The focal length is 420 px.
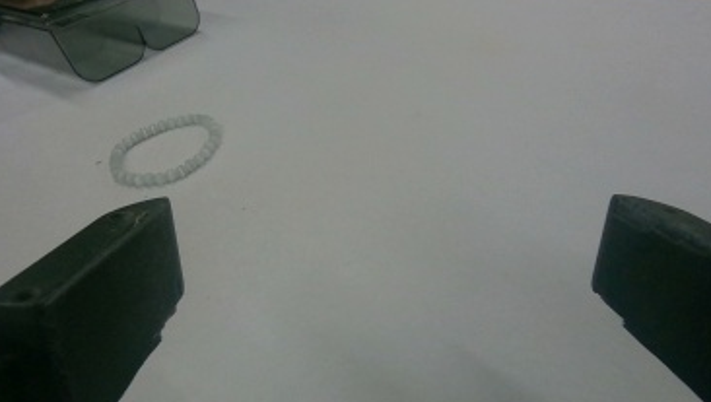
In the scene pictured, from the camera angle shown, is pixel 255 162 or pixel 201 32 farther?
pixel 201 32

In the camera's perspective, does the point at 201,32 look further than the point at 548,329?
Yes

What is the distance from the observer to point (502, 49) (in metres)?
0.292

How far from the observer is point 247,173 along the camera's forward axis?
0.217m

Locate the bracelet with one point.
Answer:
(168, 150)

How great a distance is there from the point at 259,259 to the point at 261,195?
4.2 centimetres

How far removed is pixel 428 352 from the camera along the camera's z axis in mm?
134

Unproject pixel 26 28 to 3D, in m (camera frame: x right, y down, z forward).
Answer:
(-0.247, -0.130, 0.319)

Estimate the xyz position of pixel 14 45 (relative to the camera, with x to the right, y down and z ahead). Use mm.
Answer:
(-299, -136, 372)

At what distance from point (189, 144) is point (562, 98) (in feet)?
0.700

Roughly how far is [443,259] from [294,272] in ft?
0.191

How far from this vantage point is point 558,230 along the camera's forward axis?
166 millimetres

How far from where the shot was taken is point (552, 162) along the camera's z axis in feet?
0.646

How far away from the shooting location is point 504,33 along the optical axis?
1.014 feet

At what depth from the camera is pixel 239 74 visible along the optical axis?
0.311 metres

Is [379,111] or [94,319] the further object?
[379,111]

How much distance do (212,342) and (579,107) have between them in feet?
0.701

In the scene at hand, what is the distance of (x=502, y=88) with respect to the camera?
0.827ft
